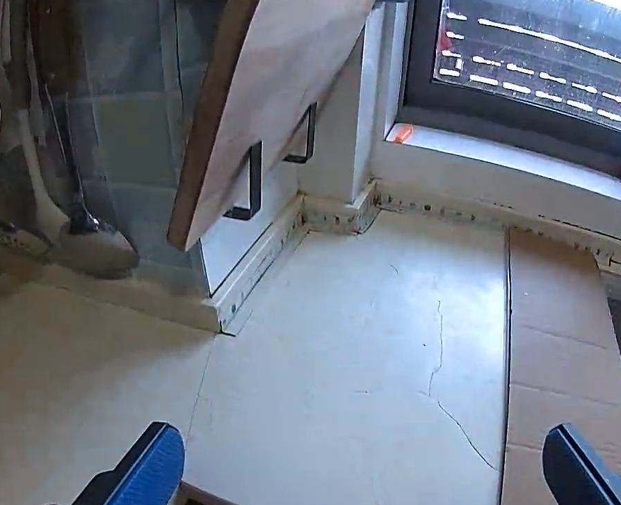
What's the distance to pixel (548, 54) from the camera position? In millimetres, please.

641

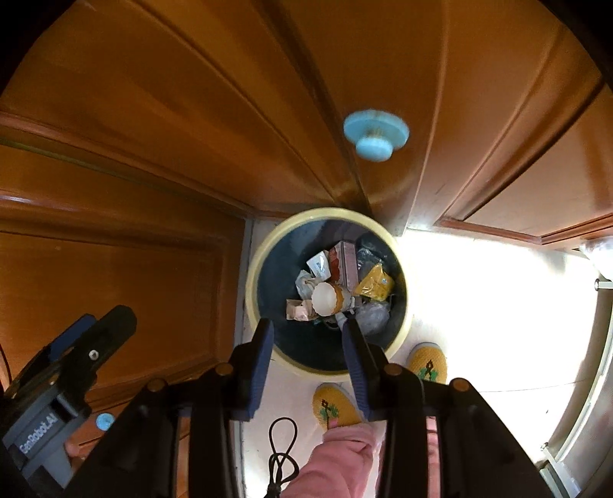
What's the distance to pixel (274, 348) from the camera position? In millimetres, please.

329

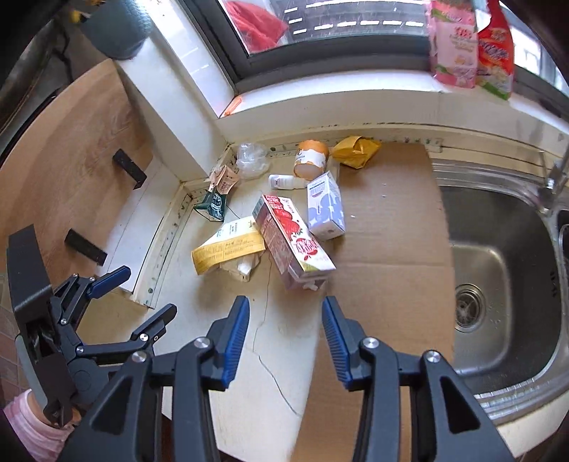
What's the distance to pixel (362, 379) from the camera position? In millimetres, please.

61

